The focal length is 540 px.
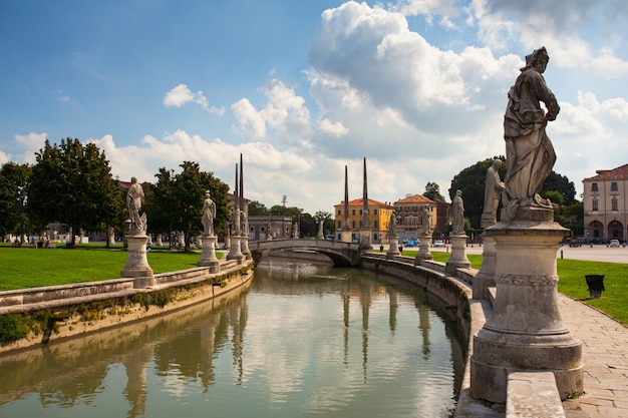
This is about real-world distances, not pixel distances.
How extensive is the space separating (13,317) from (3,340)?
55 centimetres

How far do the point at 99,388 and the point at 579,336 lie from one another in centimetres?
905

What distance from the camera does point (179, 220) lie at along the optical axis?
4516cm

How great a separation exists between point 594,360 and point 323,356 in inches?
276

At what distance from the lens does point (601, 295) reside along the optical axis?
1509cm

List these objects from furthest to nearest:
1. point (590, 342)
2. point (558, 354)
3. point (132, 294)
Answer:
point (132, 294) → point (590, 342) → point (558, 354)

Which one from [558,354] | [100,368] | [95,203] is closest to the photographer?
[558,354]

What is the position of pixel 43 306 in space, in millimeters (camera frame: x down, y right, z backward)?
(2445, -6792, -13453)

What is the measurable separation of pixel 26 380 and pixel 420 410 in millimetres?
7875

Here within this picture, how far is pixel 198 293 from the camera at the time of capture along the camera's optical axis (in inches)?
902

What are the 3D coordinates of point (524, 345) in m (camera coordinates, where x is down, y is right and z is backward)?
(1.51, 2.32, -5.91)

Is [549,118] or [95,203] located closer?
[549,118]

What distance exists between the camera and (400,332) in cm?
1653

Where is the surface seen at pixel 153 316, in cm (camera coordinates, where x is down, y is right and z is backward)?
(370, -552, -1847)

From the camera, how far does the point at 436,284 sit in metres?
24.4

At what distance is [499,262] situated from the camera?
20.9 feet

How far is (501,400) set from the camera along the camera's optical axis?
19.3 feet

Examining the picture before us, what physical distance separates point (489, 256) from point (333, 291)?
17128mm

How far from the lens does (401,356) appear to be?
13156 mm

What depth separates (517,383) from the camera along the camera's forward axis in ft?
17.6

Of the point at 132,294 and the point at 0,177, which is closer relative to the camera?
the point at 132,294

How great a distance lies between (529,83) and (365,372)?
7.33 metres

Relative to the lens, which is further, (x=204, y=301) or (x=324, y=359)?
(x=204, y=301)
